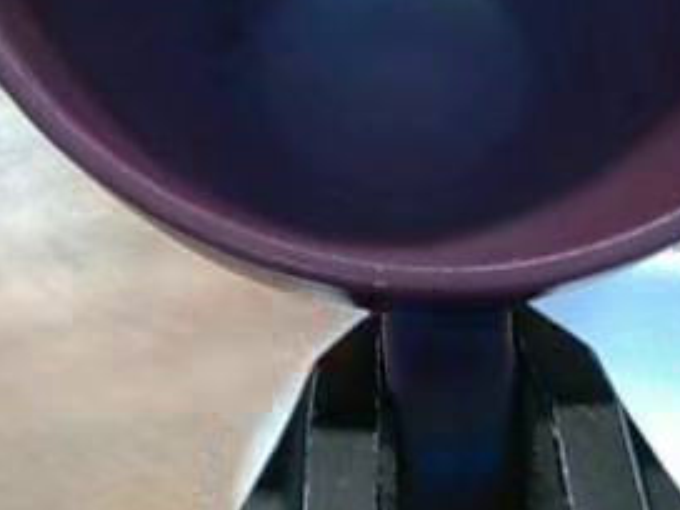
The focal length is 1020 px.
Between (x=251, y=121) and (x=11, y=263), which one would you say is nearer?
(x=251, y=121)

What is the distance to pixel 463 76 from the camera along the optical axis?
5.31 inches

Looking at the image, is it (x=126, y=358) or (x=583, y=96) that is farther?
(x=126, y=358)

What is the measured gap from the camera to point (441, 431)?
3.36 inches

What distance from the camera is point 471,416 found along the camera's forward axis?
3.35 inches

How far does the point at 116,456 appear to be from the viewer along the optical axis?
0.976 ft

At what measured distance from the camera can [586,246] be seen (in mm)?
72

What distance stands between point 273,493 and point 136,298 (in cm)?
28.5

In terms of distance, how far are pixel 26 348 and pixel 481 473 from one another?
283 mm

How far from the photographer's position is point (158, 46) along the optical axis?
11.8 centimetres

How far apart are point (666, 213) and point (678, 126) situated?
33 mm

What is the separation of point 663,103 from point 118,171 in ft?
0.217

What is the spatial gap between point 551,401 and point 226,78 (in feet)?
0.212

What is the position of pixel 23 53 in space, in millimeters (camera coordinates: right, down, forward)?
(-23, -15, 75)

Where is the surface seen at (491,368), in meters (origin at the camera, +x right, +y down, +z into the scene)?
(0.012, 0.009, 0.085)

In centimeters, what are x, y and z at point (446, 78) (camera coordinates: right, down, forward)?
(1.4, -2.4, 13.5)

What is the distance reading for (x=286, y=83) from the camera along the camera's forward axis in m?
0.134

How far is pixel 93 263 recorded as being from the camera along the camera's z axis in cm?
37.9

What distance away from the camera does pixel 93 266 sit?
377 mm

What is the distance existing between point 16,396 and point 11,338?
0.031m
